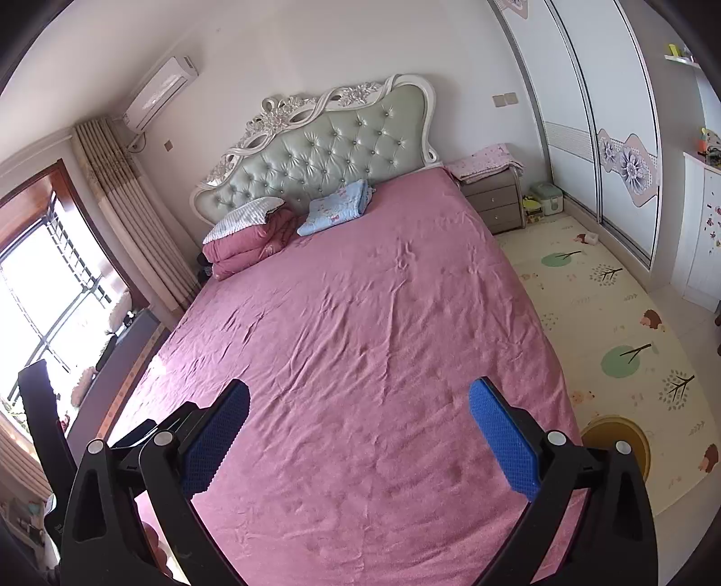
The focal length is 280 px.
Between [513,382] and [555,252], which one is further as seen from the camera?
[555,252]

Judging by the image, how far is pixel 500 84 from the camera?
1.32 metres

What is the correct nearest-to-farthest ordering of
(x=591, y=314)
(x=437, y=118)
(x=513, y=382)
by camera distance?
1. (x=513, y=382)
2. (x=591, y=314)
3. (x=437, y=118)

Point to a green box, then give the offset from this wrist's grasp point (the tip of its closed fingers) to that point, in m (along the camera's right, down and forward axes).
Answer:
(548, 196), offset (1.386, -0.815, 1.443)

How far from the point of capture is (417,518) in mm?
349

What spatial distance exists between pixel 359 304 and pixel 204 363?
29.47 inches

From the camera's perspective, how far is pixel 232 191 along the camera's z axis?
198.5cm

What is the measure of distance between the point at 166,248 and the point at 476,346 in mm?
2539

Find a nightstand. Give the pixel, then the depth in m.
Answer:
[494, 199], 1.577 m

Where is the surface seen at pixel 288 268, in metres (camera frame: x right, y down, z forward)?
(-0.372, -0.180, 1.425)

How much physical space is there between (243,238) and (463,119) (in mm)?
1744

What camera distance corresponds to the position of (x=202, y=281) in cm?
237.6

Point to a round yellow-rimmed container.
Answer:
(617, 429)

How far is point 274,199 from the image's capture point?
5.799ft

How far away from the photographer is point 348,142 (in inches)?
66.35

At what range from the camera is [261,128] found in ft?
5.51

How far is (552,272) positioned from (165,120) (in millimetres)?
3238

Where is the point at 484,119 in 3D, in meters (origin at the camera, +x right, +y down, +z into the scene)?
(0.911, -1.331, 1.529)

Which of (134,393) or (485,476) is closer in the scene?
(485,476)

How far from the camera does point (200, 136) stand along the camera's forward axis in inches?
69.13
